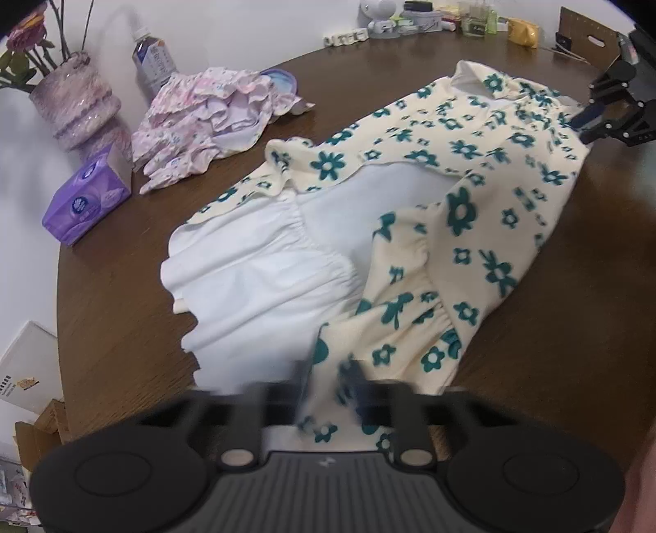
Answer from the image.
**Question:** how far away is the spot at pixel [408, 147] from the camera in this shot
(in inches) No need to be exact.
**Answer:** About 11 inches.

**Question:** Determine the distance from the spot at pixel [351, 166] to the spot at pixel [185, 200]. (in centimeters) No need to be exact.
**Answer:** Somewhere around 19 centimeters.

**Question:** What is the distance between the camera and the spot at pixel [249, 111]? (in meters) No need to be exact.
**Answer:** Close to 0.33 meters.

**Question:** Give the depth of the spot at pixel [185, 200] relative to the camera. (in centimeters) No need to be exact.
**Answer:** Around 31 centimeters.

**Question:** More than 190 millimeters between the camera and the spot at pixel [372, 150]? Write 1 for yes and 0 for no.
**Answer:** 1

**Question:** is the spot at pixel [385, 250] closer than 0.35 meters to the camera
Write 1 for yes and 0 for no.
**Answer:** 1

